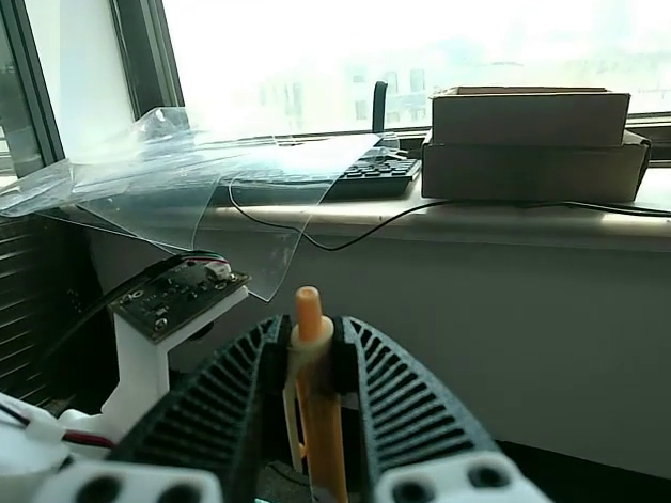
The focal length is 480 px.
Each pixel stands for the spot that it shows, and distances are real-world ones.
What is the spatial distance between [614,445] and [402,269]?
0.867 feet

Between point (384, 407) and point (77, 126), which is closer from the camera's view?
point (384, 407)

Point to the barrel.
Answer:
(317,424)

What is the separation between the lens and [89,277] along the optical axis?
28.92 inches

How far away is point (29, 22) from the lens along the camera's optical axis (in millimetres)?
649

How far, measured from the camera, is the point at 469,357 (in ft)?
1.634

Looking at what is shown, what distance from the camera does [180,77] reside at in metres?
0.806

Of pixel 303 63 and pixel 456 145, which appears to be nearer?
pixel 456 145

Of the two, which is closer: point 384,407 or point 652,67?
point 384,407

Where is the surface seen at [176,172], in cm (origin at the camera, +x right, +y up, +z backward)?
(-18.9, 9.4, -57.4)

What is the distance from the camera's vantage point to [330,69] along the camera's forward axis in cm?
72.1

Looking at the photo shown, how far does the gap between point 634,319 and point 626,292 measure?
0.091ft

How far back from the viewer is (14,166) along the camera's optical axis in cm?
68.7

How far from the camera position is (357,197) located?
496 mm

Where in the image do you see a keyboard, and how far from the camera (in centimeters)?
[355, 177], 49.1 centimeters

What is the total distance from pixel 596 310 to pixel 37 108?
2.436 feet

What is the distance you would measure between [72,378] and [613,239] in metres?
0.734

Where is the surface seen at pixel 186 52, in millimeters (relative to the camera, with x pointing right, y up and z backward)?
(-242, 323, -784)

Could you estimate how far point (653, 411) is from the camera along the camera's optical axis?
449 millimetres

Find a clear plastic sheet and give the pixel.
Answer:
[183, 177]

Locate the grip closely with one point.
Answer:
[311,334]
